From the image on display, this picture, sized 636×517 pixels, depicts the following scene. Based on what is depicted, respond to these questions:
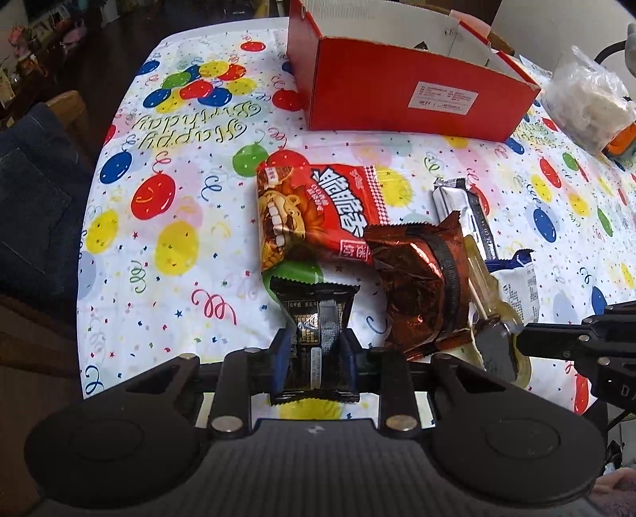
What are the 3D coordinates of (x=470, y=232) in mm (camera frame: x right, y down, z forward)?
(132, -28, 228)

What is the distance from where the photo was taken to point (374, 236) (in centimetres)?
17.5

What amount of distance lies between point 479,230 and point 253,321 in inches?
7.86

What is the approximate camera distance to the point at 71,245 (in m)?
0.344

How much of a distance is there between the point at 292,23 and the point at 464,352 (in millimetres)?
426

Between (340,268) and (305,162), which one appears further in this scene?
(305,162)

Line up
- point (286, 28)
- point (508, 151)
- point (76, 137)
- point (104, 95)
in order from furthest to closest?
point (104, 95), point (286, 28), point (76, 137), point (508, 151)

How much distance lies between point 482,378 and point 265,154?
0.256 m

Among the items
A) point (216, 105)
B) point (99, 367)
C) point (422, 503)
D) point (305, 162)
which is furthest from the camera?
point (216, 105)

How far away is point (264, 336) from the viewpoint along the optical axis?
0.196 meters

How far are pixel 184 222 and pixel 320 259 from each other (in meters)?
0.117

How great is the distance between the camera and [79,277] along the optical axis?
19.7cm

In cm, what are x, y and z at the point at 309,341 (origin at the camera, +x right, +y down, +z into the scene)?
(-0.3, 3.9, 15.0)

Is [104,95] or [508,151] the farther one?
[104,95]

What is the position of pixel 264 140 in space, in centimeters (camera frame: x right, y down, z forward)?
(-4.9, -12.2, 27.1)

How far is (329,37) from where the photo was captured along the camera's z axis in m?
0.191

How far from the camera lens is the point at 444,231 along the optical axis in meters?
0.185

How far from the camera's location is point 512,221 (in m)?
0.267

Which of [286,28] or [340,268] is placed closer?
[340,268]

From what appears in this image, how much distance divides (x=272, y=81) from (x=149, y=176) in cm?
20.0

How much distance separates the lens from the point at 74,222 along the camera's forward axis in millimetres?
358

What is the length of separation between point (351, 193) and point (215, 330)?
14.3 cm

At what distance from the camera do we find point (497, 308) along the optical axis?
17.3 cm
